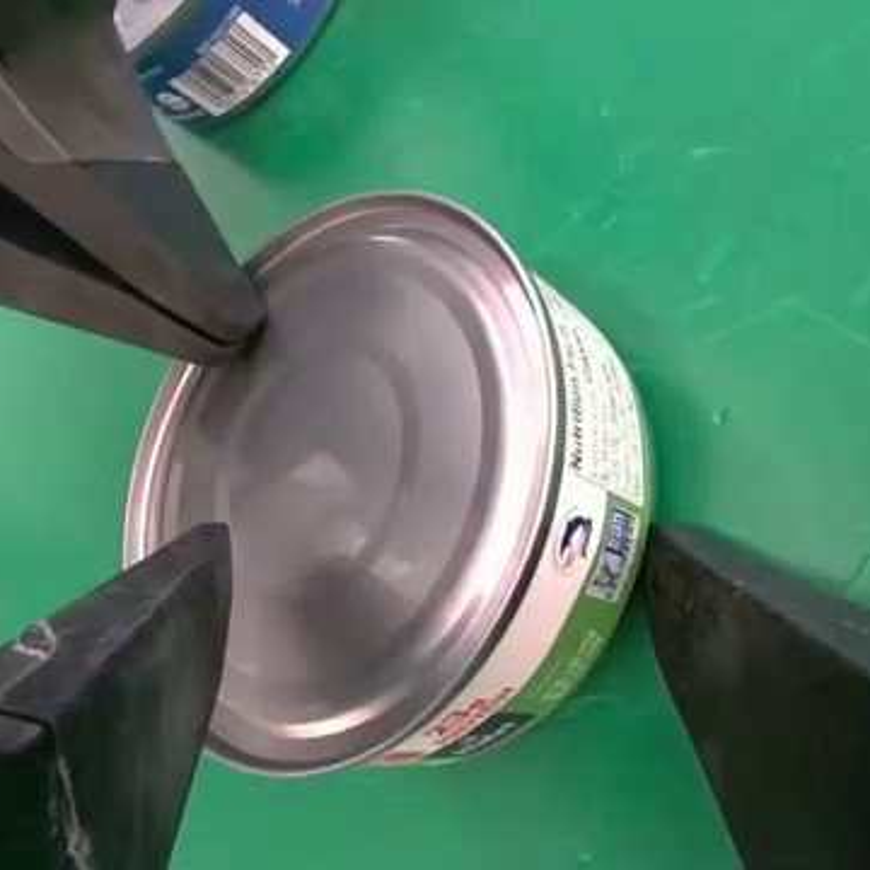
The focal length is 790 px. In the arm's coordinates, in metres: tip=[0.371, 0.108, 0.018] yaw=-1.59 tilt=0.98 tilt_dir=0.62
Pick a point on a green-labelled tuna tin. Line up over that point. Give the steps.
Green-labelled tuna tin: pixel (414, 455)
Spot straight below the gripper: (456, 563)
Gap right in the picture ≈ 0.000 m
Gap up in the picture ≈ 0.014 m
Picture right, in the arm's axes = (cos(yaw), sin(yaw)) = (cos(-1.59), sin(-1.59)) = (-0.019, -1.000)
Picture up, in the arm's axes = (-sin(yaw), cos(yaw)) = (1.000, -0.019)
Move = gap right · picture right + gap up · picture up = 0.000 · (-0.019, -1.000) + 0.014 · (1.000, -0.019) = (0.014, 0.000) m
Target = tip + move = (0.371, 0.108) + (0.014, 0.000) = (0.385, 0.108) m
Length of the move = √(0.014² + 0.000²) = 0.014 m
Lined up already (within 0.02 m)? 0.014 < 0.02, so yes
